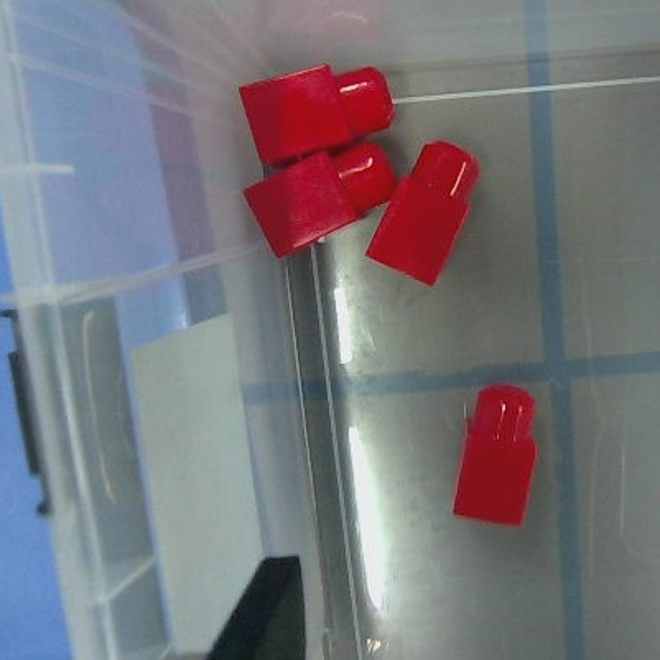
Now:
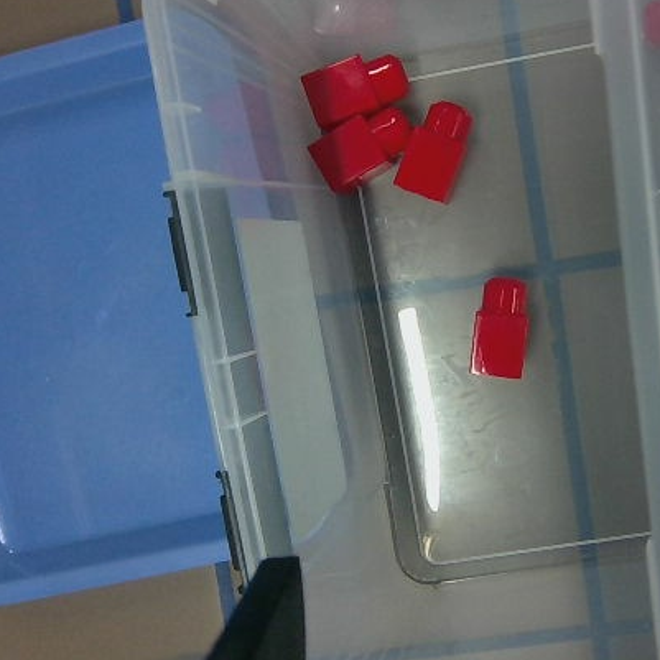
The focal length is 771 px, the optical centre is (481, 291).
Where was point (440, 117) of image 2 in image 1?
[436, 166]
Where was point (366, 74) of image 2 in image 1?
[336, 93]
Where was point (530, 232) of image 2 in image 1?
[541, 322]
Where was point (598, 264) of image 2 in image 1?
[623, 368]
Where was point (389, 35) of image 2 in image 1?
[372, 38]
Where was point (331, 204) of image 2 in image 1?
[272, 268]
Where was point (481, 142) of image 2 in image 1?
[486, 197]
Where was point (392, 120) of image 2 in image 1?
[368, 162]
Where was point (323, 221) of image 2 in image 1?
[260, 296]
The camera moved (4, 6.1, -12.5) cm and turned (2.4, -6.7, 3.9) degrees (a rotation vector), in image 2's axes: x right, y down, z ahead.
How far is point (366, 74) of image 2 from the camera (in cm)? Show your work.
Same point in image 1: (336, 93)
Lens distortion: small
Without the rotation = (336, 93) rotated by (-2.4, 6.7, -3.9) degrees = (417, 137)
Disparity in y = 137 − 74 = 63 px
Pixels from centre = 137 − 291 = -154 px
Depth = (focal length × move down − pixels from centre × move ahead) / disparity = (771 × 6.1 − (-154) × (-12.5)) / 63 = (4703.1 − 1925) / 63 = 2778.1 / 63 = 44.1 cm
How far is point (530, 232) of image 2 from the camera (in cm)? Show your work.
Same point in image 1: (541, 322)
Lens distortion: small
Without the rotation = (541, 322) rotated by (-2.4, 6.7, -3.9) degrees = (636, 348)
Disparity in y = 348 − 232 = 116 px
Pixels from centre = 348 − 291 = 57 px
Depth = (focal length × move down − pixels from centre × move ahead) / disparity = (771 × 6.1 − 57 × (-12.5)) / 116 = (4703.1 − (-712.5)) / 116 = 5415.6 / 116 = 46.7 cm
